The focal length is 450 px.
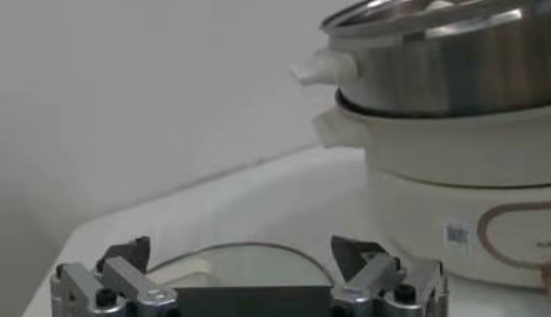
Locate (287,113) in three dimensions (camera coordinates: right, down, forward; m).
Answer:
(0.017, -0.074, 0.745)

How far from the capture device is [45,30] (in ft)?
2.116

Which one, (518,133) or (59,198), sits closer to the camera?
(518,133)

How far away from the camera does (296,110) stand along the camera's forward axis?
0.746 meters

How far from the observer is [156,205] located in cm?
72.2

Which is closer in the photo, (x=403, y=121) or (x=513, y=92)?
(x=513, y=92)

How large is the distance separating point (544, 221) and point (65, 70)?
25.15 inches

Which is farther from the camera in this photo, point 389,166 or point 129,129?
point 129,129

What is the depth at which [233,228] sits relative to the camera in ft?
1.914

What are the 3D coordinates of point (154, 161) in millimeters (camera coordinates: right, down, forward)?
(-203, 5, 735)

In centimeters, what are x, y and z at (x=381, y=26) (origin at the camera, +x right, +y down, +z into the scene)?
(7.3, -9.2, 32.1)

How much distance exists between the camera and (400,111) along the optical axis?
0.346 m

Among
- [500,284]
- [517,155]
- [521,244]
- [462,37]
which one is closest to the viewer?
[462,37]

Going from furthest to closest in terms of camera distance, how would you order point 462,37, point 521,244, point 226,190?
point 226,190 → point 521,244 → point 462,37

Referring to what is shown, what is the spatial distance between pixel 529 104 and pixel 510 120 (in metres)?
0.013

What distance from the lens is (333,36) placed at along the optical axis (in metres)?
0.380

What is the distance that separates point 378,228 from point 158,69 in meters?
0.412

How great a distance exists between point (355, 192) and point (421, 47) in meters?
0.298

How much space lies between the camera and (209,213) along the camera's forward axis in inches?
25.24

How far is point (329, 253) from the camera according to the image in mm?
478

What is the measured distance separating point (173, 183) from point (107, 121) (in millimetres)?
150

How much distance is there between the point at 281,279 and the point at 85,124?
1.422 ft

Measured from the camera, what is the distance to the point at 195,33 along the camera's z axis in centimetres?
68.3
